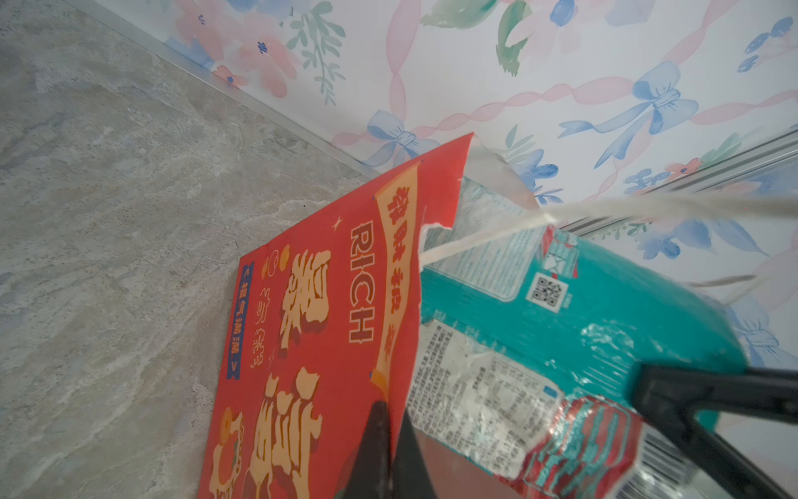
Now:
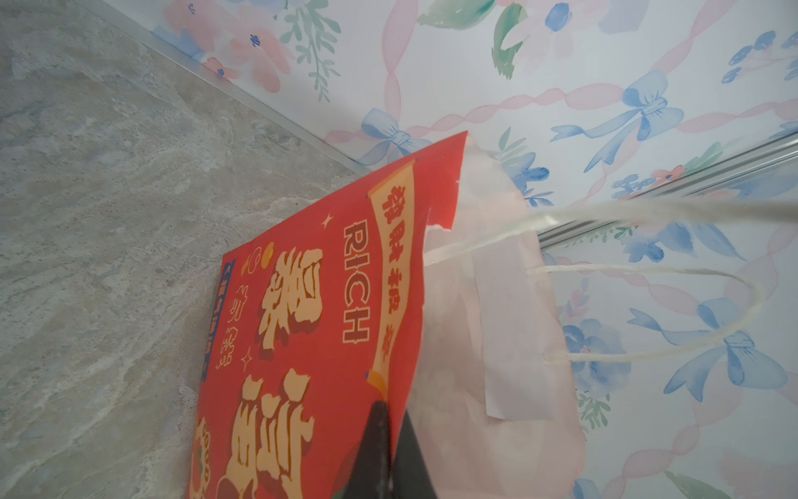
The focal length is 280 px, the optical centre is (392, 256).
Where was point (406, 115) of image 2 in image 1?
[411, 115]
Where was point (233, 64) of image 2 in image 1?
[242, 71]
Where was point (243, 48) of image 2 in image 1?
[251, 55]
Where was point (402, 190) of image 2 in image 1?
[406, 191]
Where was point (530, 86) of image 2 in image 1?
[536, 82]
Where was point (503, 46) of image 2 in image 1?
[507, 43]
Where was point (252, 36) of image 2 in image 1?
[259, 44]
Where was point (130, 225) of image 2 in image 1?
[145, 229]
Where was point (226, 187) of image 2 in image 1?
[236, 191]
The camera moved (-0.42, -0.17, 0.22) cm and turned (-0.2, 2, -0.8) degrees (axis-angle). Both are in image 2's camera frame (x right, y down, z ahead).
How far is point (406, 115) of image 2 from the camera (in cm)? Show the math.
Match in image 1: (411, 115)
Lens distortion: small, but non-square pixels can throw off triangulation
Estimated depth ≈ 45.3 cm
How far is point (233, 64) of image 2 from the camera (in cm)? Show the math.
Match in image 1: (242, 71)
Lens distortion: small, but non-square pixels can throw off triangulation
Estimated depth ≈ 37.6 cm
